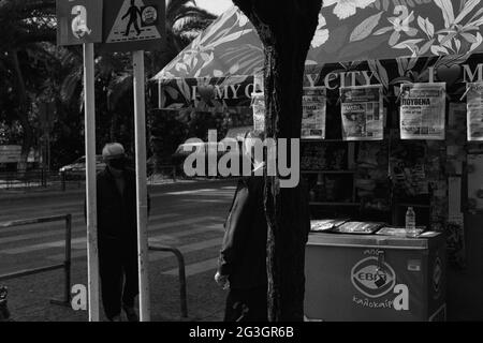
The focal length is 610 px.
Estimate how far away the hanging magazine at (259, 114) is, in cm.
607.8
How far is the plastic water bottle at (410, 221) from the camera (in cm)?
545.3
